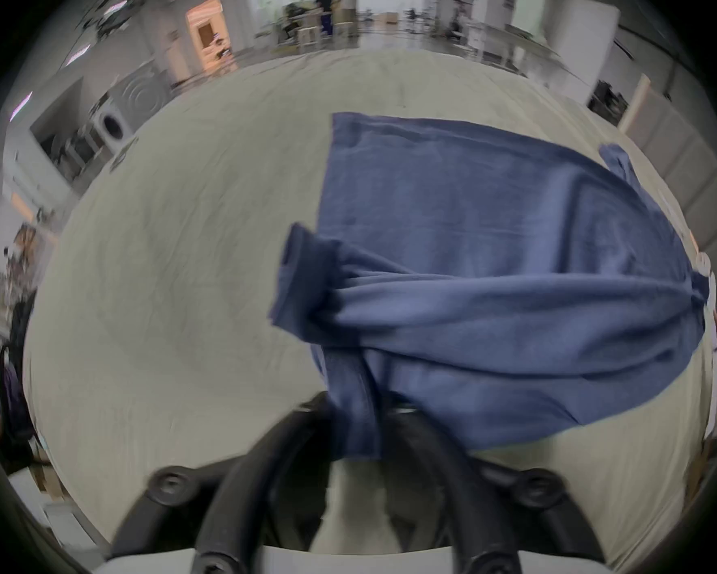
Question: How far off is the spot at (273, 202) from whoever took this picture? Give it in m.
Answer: 0.167 m

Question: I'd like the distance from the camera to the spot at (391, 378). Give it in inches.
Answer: 4.6 in

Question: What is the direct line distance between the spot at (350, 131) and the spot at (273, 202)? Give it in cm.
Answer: 11.1 cm

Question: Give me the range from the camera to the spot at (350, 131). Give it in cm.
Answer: 19.8 cm

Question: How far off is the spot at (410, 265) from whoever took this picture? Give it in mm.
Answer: 138 mm

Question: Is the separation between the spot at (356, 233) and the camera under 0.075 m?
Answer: No

